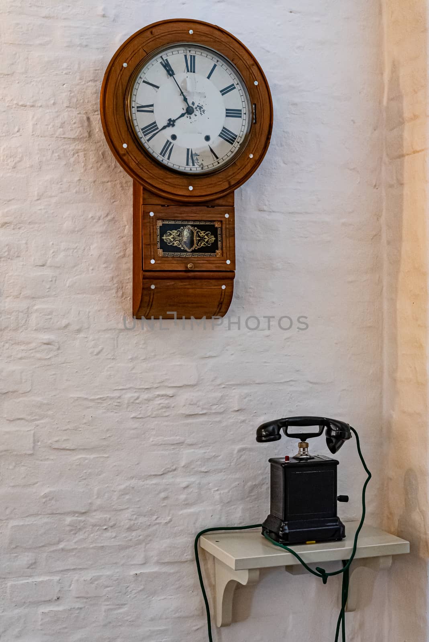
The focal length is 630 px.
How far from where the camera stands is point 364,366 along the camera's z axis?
1804 millimetres

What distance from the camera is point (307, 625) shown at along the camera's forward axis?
174cm

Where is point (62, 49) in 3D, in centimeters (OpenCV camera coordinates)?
(-38, -68, 158)

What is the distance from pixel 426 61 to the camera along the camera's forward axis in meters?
1.66

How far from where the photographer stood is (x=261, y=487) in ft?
5.60

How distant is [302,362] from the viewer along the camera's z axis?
175 centimetres

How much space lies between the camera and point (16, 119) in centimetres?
155

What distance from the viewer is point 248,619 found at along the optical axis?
168cm

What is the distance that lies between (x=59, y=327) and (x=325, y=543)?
0.85 m

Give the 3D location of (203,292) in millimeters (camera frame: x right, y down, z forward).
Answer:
(-28, -70, 1572)

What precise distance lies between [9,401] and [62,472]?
217 mm

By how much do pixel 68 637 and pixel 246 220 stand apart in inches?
45.4

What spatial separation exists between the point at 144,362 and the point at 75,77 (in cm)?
74

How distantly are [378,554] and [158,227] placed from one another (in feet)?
3.21

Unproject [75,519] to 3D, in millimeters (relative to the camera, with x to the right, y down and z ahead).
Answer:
(-343, 490, 1560)

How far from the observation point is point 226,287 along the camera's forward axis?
5.18 feet

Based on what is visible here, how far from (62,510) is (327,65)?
1.40 metres

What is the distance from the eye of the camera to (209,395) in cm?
168
